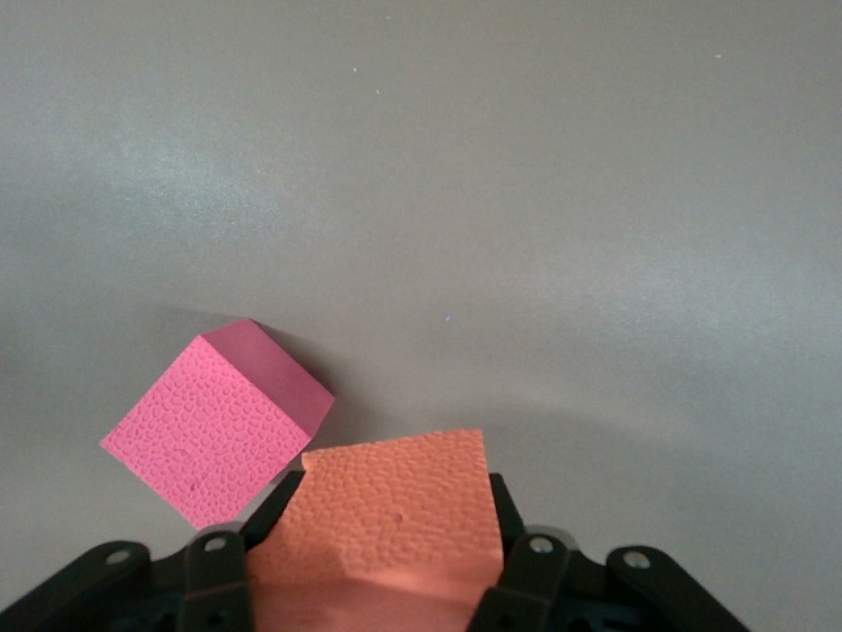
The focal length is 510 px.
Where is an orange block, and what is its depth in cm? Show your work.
Location: (384, 543)
Opposite edges: (272, 531), (497, 531)
Size in the image = 497 - 272 = 225 px
True size: about 4.7 cm
Distance from the camera = focal length * true size / size in the image = 510 * 4.7 / 225 = 10.7 cm
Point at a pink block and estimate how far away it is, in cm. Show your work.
Location: (234, 408)
Opposite edges: (158, 493), (285, 353)
Size in the image = sqrt((285 - 158)^2 + (493 - 353)^2) = 189 px
True size: about 8.0 cm
Distance from the camera = focal length * true size / size in the image = 510 * 8.0 / 189 = 21.6 cm
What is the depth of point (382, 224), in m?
0.250
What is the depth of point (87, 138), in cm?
24.4
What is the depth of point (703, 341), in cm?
25.9
